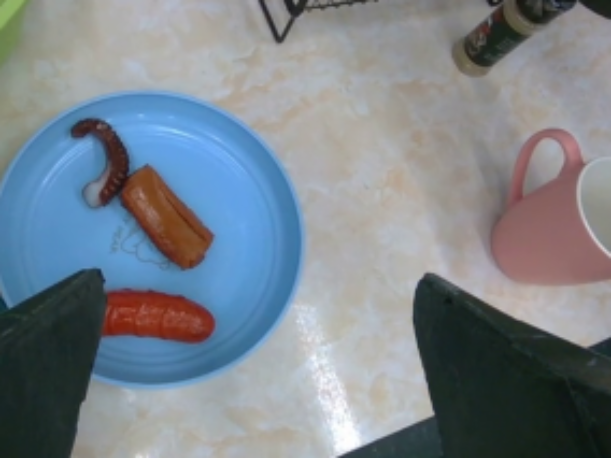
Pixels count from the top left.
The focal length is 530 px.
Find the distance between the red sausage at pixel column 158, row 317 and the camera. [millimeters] 318mm
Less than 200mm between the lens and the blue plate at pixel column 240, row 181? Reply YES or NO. NO
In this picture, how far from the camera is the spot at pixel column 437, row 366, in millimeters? 133mm
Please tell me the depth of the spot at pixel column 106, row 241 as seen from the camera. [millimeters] 342mm
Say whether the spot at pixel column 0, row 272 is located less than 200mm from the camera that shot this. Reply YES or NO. NO
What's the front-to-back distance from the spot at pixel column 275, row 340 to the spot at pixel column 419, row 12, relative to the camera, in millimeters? 139mm
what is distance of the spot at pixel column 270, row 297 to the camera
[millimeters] 364mm
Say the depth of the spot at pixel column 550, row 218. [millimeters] 384mm
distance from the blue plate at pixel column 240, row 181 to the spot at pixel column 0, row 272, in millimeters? 171mm
